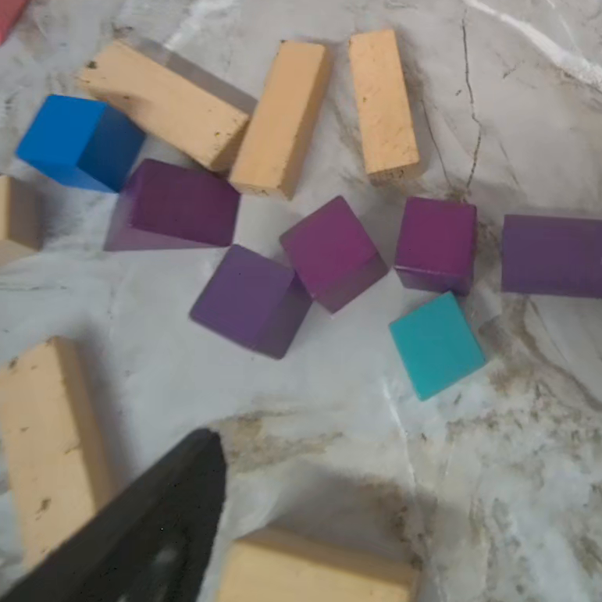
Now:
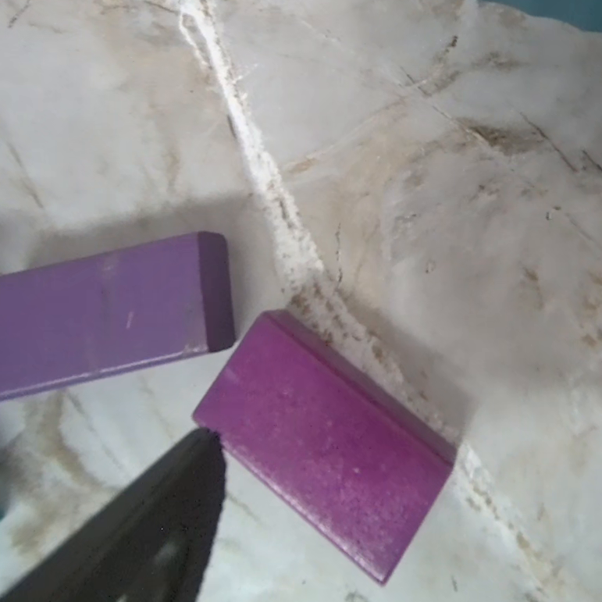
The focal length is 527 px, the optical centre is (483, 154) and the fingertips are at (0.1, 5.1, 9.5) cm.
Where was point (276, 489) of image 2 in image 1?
out of view
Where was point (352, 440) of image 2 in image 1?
out of view
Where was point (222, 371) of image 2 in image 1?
out of view
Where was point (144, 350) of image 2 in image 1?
out of view
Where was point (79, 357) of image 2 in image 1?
[567, 276]
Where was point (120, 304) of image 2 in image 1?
[596, 251]
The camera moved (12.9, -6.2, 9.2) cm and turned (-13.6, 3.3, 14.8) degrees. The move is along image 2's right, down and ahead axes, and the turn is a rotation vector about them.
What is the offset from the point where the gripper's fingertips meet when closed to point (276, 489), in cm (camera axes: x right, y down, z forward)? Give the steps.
Match in image 1: out of view, so can't triangulate
Depth ≈ 12.8 cm
Right of the camera ≈ -5.1 cm
Down from the camera ≈ 7.6 cm
Offset = (right, down, depth) − fingertips = (-5.1, 7.6, 12.8) − (0.1, 5.1, 9.5) = (-5.2, 2.5, 3.3) cm
Between the fingers? no
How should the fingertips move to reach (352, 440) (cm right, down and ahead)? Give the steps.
Match in image 1: out of view, so can't triangulate
Depth ≈ 12.9 cm
Right of the camera ≈ -3.2 cm
Down from the camera ≈ 6.5 cm
Offset = (right, down, depth) − fingertips = (-3.2, 6.5, 12.9) − (0.1, 5.1, 9.5) = (-3.3, 1.4, 3.4) cm
Between the fingers? no
